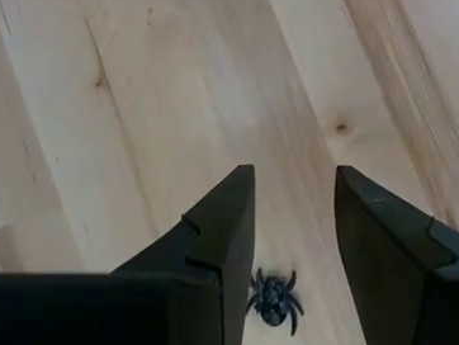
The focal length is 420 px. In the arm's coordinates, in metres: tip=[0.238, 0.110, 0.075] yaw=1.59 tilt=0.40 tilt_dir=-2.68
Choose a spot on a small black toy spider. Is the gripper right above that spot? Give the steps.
Small black toy spider: at (273, 299)
Going straight down, the gripper lands at: (319, 160)
Gap right in the image ≈ -0.021 m
Gap up in the image ≈ -0.065 m
Image right, in the arm's axes = (cos(yaw), sin(yaw)) = (cos(1.59), sin(1.59)) = (-0.019, 1.000)
Image up, in the arm's axes = (-sin(yaw), cos(yaw)) = (-1.000, -0.019)
Move = gap right · image right + gap up · image up = -0.021 · (-0.019, 1.000) + (-0.065) · (-1.000, -0.019) = (0.065, -0.020) m
New position = tip + move = (0.238, 0.110) + (0.065, -0.020) = (0.303, 0.090) m
Distance to move = √(0.065² + (-0.020)²) = 0.068 m
Lined up (within 0.02 m)? 0.068 ≥ 0.02, so no
